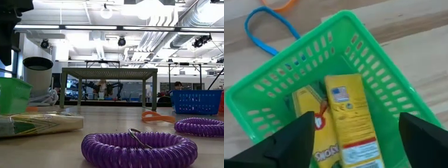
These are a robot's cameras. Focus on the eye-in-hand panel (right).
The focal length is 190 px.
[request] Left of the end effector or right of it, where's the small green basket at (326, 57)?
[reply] Left
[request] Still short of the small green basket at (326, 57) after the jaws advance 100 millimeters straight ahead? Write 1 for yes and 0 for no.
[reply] 0
